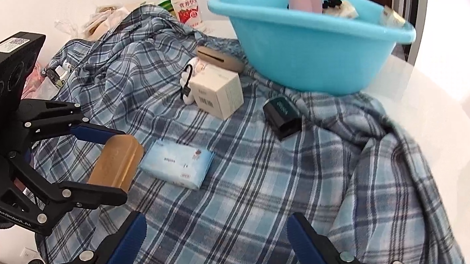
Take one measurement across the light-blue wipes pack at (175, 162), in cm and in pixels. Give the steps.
Physical size: about 4.5 cm
Endpoints: (169, 182), (181, 144)
Size in the image = sqrt((181 - 169)^2 + (182 - 144)^2) = 40 px
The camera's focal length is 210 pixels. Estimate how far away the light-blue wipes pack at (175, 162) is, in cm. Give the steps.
Distance = focal length * physical size / size in the image = 210 * 4.5 / 40 = 23.6 cm
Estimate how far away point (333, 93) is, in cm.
21.7
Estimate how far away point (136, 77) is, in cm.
31.6
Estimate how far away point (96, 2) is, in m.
0.514
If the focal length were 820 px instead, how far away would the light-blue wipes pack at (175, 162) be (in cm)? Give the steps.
Distance = focal length * physical size / size in the image = 820 * 4.5 / 40 = 92.2 cm
